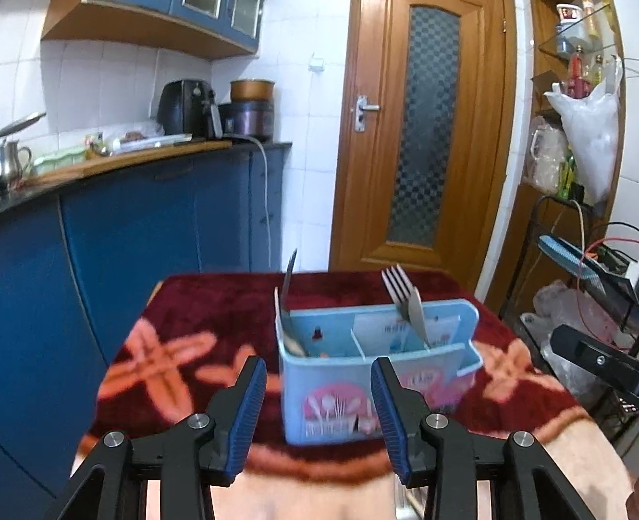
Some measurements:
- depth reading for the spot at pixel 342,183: 144.5 cm
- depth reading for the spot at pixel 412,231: 147.8 cm
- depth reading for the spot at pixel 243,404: 8.3 cm
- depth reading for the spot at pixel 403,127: 127.9 cm
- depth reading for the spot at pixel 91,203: 49.0 cm
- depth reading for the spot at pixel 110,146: 82.4 cm
